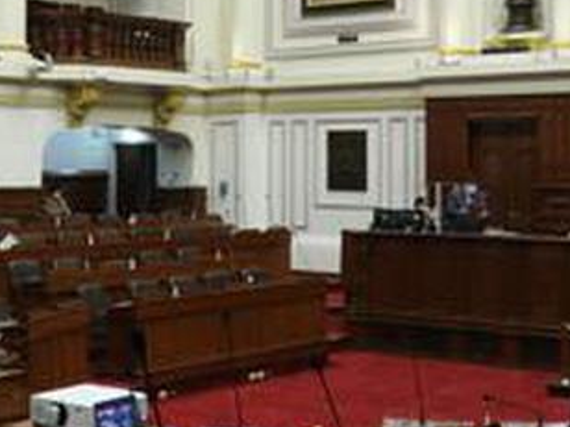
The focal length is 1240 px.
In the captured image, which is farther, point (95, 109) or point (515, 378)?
point (95, 109)

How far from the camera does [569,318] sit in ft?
35.9

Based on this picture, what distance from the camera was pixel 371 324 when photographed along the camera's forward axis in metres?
12.1

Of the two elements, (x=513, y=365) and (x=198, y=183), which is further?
(x=198, y=183)

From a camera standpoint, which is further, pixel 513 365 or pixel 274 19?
pixel 274 19

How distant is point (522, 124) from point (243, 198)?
4537 millimetres

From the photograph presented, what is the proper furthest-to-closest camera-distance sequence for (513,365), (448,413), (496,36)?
(496,36) > (513,365) > (448,413)

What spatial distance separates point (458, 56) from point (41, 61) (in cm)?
518

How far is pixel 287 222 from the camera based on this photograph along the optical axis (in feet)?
56.6

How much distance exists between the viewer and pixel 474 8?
15.4 metres

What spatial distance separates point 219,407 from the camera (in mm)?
9065

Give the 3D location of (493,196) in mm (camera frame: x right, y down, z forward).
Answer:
(2515, -210, 15099)

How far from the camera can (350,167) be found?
16.7m

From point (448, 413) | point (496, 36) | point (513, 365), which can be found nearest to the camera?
point (448, 413)

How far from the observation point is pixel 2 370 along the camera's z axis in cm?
665

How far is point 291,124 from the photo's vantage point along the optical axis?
56.6ft

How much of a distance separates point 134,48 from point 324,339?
22.9 feet

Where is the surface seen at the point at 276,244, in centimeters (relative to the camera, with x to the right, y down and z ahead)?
(-10, 34, 1384)

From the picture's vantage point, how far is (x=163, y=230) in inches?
549

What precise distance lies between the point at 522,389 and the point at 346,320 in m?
2.60

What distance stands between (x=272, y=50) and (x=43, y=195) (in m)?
4.10

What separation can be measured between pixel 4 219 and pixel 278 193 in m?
4.39

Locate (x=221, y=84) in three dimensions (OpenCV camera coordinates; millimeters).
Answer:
(-908, -1840, 17443)
